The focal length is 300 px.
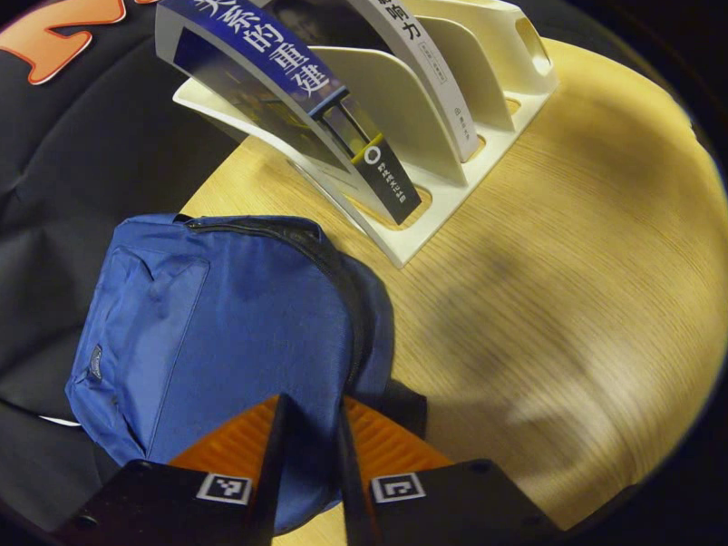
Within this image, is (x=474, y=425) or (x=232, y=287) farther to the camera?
(x=232, y=287)

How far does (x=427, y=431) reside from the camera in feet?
0.506

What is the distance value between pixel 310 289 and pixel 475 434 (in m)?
0.148

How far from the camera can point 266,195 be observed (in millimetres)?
356

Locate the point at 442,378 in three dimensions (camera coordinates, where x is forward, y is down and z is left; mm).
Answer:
(167, 73, -52)

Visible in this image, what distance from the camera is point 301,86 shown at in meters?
0.120

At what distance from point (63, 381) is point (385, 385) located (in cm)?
81.2

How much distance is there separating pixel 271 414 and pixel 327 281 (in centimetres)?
9.4

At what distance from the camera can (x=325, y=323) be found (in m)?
0.165

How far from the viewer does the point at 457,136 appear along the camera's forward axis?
0.200 m

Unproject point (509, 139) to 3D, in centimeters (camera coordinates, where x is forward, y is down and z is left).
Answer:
(21.3, -13.4, -14.0)

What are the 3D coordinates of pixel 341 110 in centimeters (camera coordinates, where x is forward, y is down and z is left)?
(14.2, -10.5, 0.7)

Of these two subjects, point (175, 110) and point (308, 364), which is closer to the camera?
point (308, 364)

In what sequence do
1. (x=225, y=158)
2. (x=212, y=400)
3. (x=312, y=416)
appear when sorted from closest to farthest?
(x=312, y=416) → (x=212, y=400) → (x=225, y=158)

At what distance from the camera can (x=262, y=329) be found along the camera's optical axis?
0.180 meters

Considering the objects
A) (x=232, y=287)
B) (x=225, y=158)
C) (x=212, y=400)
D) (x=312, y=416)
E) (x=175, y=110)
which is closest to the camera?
(x=312, y=416)

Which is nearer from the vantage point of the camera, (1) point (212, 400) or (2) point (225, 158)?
(1) point (212, 400)

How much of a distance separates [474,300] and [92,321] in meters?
0.440

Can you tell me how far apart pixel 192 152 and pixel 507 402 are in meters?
0.591

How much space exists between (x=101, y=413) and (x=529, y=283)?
0.422m

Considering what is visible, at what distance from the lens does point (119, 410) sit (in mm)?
186

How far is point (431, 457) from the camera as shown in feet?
0.271

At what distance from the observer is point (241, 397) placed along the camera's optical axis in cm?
16.5
